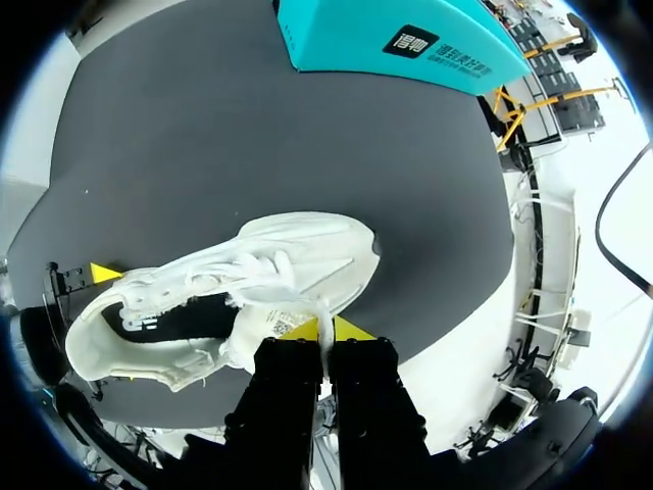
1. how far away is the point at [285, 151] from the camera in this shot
20.3 centimetres from the camera.
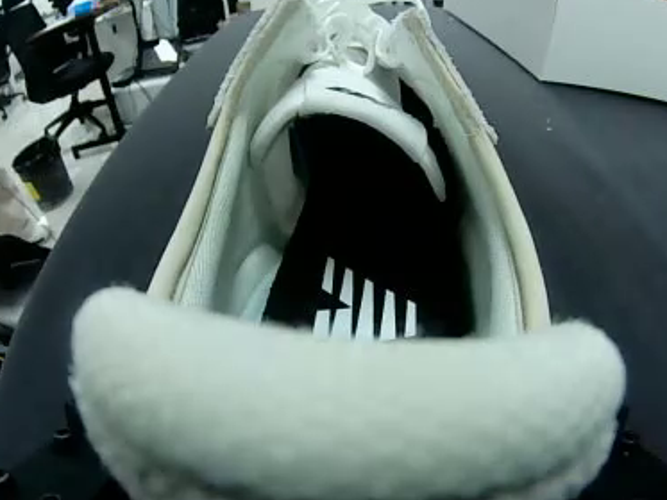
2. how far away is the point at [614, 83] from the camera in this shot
32.7 centimetres from the camera.
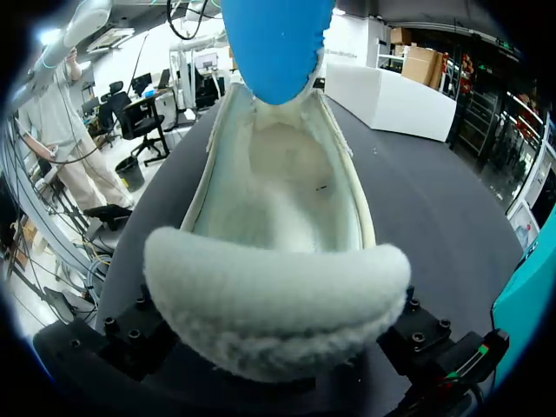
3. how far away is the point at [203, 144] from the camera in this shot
28.7 centimetres from the camera.
